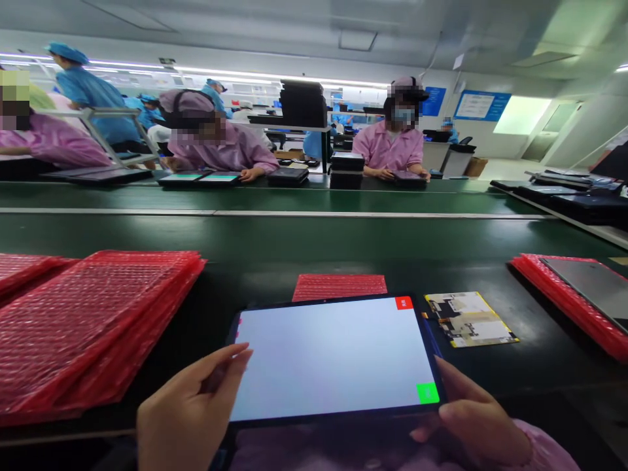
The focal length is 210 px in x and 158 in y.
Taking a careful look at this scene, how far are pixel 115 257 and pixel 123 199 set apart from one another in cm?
84.4

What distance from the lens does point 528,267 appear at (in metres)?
0.430

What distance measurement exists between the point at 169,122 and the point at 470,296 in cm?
134.8

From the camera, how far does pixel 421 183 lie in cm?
105.9

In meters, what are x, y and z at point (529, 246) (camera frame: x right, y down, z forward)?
(1.071, 0.076, 0.846)

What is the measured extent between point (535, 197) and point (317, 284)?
1.171m

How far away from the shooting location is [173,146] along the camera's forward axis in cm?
131.8

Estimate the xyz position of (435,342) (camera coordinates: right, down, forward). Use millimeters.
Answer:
(203, 239, 315)

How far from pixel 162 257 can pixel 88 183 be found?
1.289 m

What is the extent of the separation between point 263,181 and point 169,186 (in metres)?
0.420

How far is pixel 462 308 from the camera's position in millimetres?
371

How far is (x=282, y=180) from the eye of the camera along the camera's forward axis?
1.052m

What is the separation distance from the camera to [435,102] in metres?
4.740

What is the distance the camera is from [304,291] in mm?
448

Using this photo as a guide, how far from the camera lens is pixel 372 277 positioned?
0.469m

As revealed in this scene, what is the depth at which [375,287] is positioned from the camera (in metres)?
0.440

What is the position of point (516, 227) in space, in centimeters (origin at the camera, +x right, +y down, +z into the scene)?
(100.8, -5.7, 86.0)
